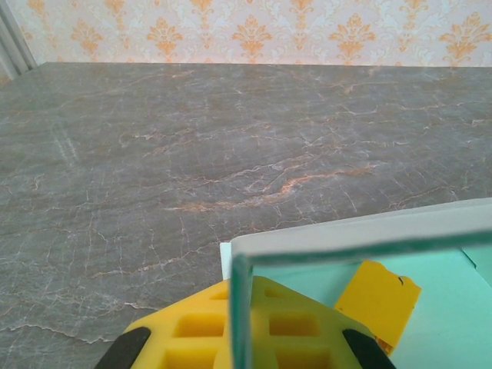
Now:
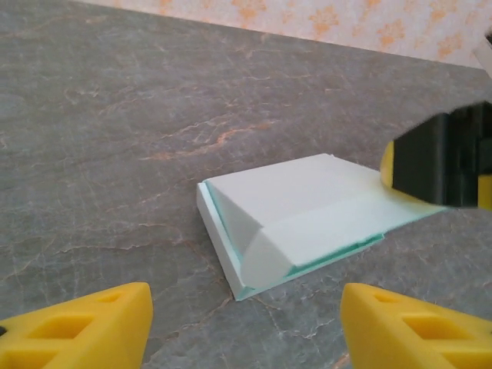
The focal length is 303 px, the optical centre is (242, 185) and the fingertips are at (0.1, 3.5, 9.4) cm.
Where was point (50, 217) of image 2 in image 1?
[25, 276]
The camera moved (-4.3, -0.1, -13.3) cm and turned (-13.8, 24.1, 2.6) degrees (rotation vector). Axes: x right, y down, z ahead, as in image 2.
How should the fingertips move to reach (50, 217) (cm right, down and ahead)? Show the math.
Match in image 1: (25, 276)
Lens distortion: small
Corrected for the turn = (25, 276) rotated by (13.8, -24.1, -2.6) degrees = (-238, 246)
Disparity in x = -238 - 50 = -288 px
Pixels from centre = -238 - 242 = -480 px
Depth = (focal length * move right - pixels from centre * move ahead) / disparity = (303 * (-4.3) - (-480) * (-13.3)) / (-288) = (-1302.9 - 6384) / (-288) = -7686.9 / (-288) = 26.7 cm
Right of the camera: about -17.1 cm
Down from the camera: about 2.9 cm
Offset = (right, down, depth) - fingertips = (-17.1, 2.9, 26.7) - (0.1, 3.5, 9.4) = (-17.2, -0.6, 17.3) cm
Between the fingers? no
